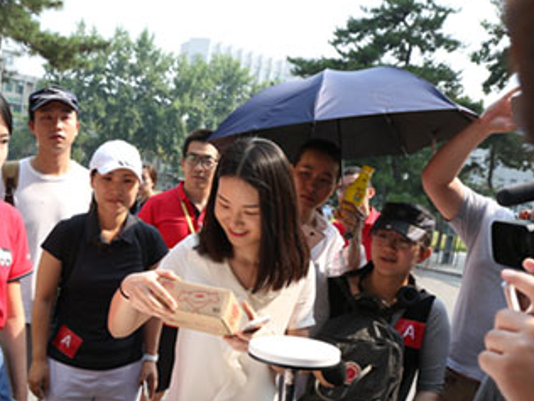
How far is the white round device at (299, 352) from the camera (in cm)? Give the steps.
Endpoints: (247, 348), (341, 356)
Real size ≈ 19.0 cm
Size in pixels = √((341 - 247)² + (356 - 348)²) = 94 px
Focal length ≈ 540 px
Depth = focal length × real size / size in pixels = 540 × 19.0 / 94 = 109.1 cm
